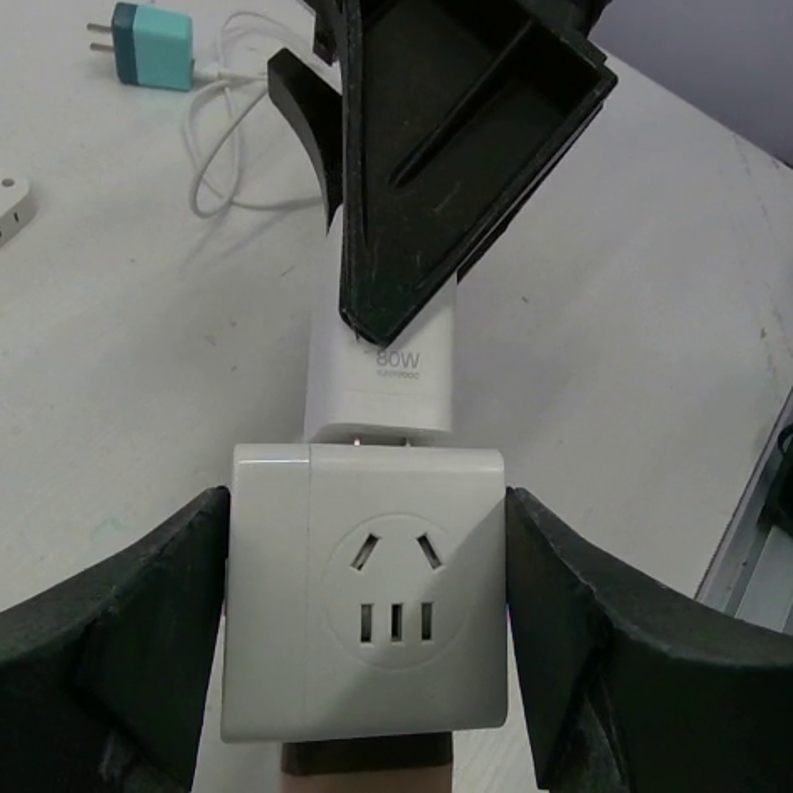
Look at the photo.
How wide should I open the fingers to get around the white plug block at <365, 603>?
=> around 56 mm
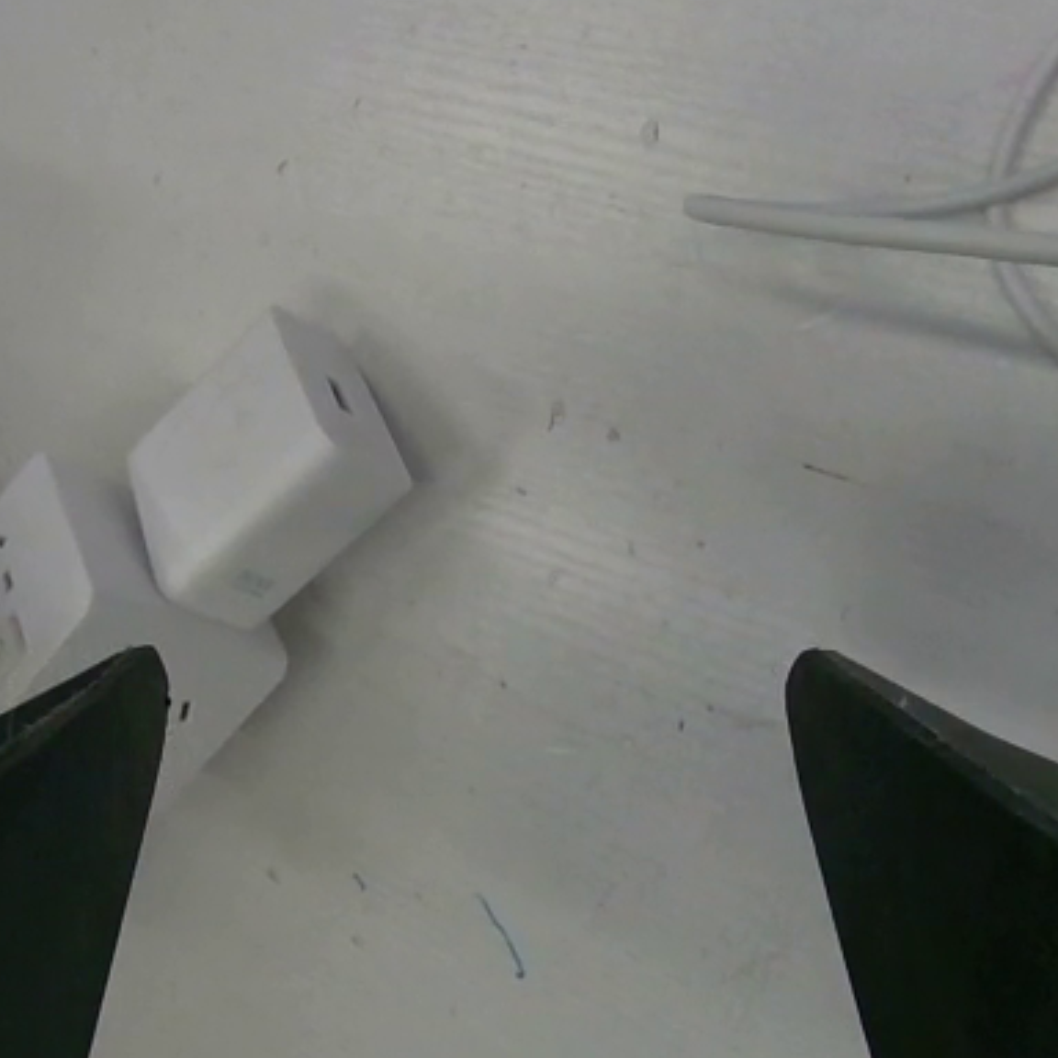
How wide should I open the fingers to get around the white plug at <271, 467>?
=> around 65 mm
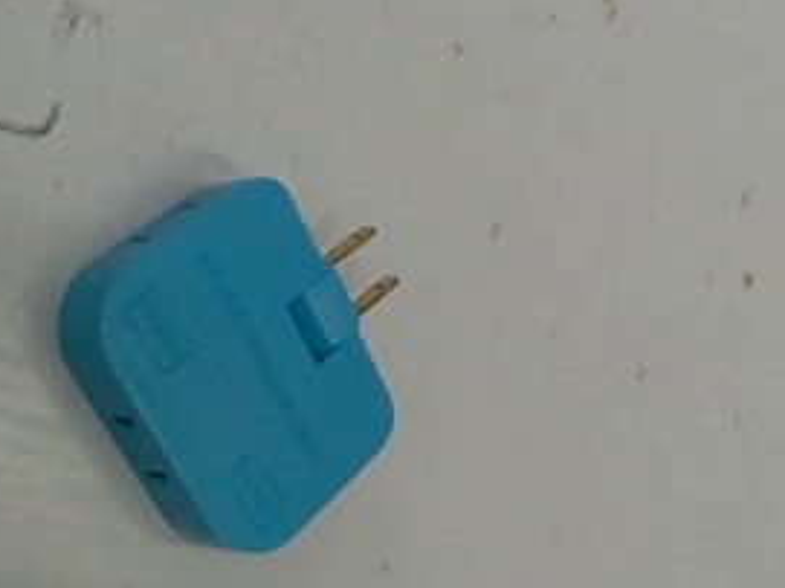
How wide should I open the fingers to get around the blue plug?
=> around 57 mm
